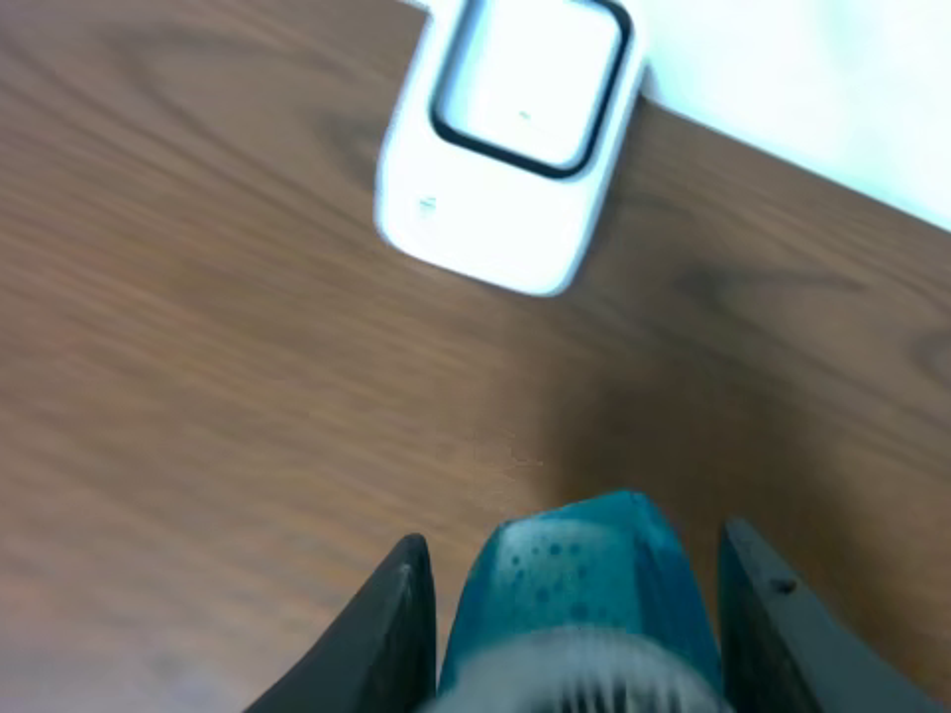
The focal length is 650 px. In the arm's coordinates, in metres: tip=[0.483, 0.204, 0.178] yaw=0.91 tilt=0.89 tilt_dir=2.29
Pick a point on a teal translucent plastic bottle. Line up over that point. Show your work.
Teal translucent plastic bottle: at (583, 565)
Spot straight below the gripper: (555, 589)
Gap right in the picture ≈ -0.001 m
Gap up in the picture ≈ 0.002 m
Picture right, in the arm's axes = (cos(yaw), sin(yaw)) = (cos(0.91), sin(0.91)) = (0.614, 0.790)
Picture up, in the arm's axes = (-sin(yaw), cos(yaw)) = (-0.790, 0.614)
Move = gap right × picture right + gap up × picture up = -0.001 × (0.614, 0.790) + 0.002 × (-0.790, 0.614) = (-0.002, 0.000) m
Goal = tip + move = (0.483, 0.204) + (-0.002, 0.000) = (0.481, 0.204) m
Distance to move = √((-0.002)² + 0.000²) = 0.002 m
Lined up to begin with (within 0.02 m)? 0.002 < 0.02, so yes
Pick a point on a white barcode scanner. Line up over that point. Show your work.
White barcode scanner: at (526, 72)
Spot straight below the gripper: (555, 589)
Gap right in the picture ≈ 0.005 m (as if seen from straight overhead; perspective puts the point's pixel left of the landing spot)
Gap up in the picture ≈ 0.202 m
Picture right, in the arm's axes = (cos(yaw), sin(yaw)) = (cos(0.91), sin(0.91)) = (0.614, 0.790)
Picture up, in the arm's axes = (-sin(yaw), cos(yaw)) = (-0.790, 0.614)
Move = gap right × picture right + gap up × picture up = 0.005 × (0.614, 0.790) + 0.202 × (-0.790, 0.614) = (-0.157, 0.128) m
Goal = tip + move = (0.483, 0.204) + (-0.157, 0.128) = (0.326, 0.332) m
Distance to move = √((-0.157)² + 0.128²) = 0.203 m
Lined up to begin with (within 0.02 m)? 0.203 ≥ 0.02, so no
